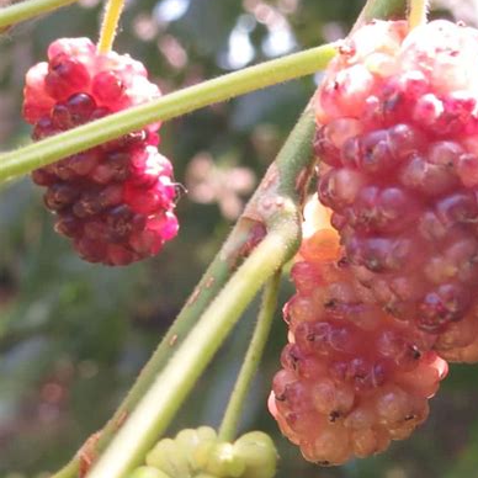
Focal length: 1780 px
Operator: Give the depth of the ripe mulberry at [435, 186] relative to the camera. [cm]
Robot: 12.9 centimeters.
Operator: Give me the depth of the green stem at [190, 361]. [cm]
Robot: 11.7 centimeters.
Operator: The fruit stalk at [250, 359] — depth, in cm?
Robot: 13.9 centimeters.
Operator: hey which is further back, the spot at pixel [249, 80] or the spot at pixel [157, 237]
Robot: The spot at pixel [157, 237].
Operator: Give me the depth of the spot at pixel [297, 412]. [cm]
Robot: 13.9 centimeters.
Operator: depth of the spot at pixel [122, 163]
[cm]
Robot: 16.4 centimeters.
